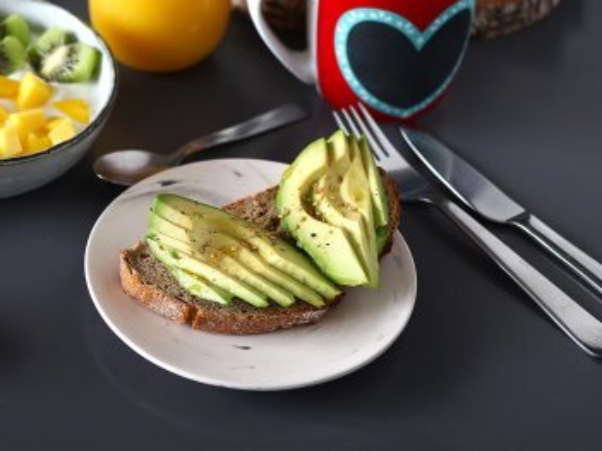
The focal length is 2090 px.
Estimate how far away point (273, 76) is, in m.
1.258
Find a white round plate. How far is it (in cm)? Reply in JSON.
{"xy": [242, 352], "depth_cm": 105.6}
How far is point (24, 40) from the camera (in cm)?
121.4
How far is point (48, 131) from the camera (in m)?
1.152
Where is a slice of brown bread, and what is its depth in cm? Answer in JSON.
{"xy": [237, 312], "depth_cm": 105.7}
